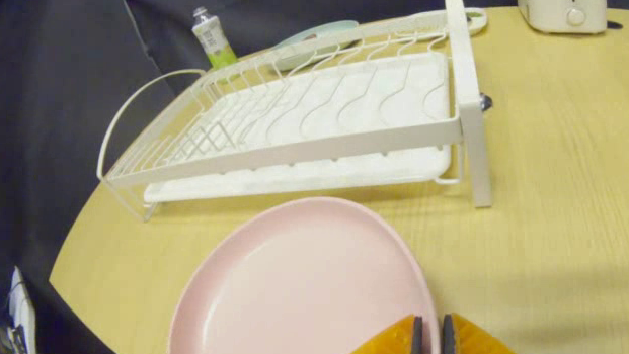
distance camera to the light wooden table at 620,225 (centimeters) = 13.9
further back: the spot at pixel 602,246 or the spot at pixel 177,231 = spot at pixel 177,231
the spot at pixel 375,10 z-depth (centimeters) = 71.0
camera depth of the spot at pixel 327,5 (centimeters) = 73.8
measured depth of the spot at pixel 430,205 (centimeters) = 22.8
